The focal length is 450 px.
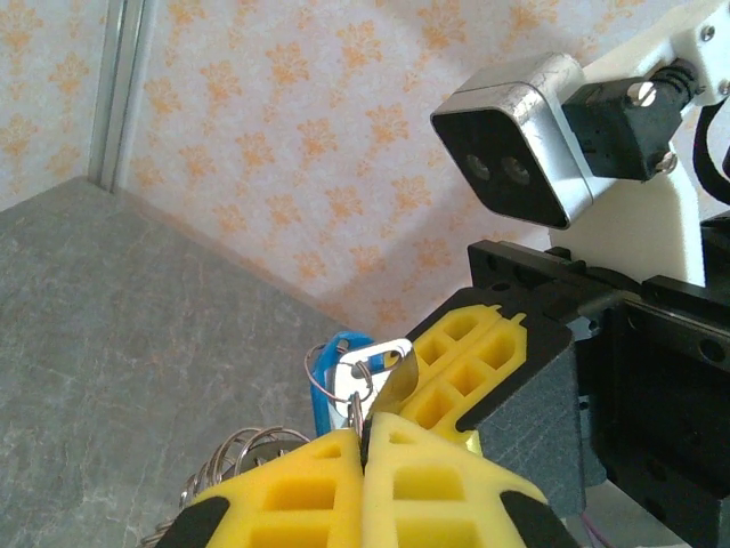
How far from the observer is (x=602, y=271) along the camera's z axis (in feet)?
0.477

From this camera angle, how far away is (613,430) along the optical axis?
13.8 cm

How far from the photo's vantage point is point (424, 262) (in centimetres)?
64.5

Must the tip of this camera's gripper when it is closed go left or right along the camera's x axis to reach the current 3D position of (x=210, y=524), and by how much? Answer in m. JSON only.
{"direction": "left", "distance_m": 0.020}

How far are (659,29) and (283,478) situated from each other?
0.128m

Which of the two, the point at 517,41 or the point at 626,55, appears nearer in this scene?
the point at 626,55

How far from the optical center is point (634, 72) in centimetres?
10.2

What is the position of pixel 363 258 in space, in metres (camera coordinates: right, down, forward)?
(0.006, -0.024, 0.667)

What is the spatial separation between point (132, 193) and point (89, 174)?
0.213 ft

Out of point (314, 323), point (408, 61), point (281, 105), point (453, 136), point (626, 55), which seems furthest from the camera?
point (314, 323)

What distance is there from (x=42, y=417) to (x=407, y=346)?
430 millimetres

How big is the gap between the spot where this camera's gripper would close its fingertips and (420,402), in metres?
0.036

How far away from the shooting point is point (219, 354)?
1.784 ft

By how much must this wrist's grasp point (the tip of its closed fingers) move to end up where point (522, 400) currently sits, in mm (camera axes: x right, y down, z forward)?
(40, -3, 19)

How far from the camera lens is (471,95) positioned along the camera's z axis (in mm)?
125

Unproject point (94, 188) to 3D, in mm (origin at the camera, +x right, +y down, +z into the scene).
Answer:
(-384, -125, 644)

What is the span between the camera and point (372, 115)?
1.820ft

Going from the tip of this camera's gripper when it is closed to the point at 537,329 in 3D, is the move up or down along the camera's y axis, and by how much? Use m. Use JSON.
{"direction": "up", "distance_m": 0.020}

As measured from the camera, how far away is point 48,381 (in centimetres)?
43.0

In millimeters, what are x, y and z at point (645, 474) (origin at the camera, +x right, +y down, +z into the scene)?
(83, 58, 129)

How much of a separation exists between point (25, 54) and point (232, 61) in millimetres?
214

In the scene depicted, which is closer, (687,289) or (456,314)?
(687,289)

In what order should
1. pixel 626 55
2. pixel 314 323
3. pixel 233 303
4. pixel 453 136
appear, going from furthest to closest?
pixel 314 323 → pixel 233 303 → pixel 453 136 → pixel 626 55

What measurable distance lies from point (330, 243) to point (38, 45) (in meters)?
0.406

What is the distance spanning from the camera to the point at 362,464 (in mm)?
73

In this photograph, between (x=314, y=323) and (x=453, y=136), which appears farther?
(x=314, y=323)

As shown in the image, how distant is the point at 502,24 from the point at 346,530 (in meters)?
0.534
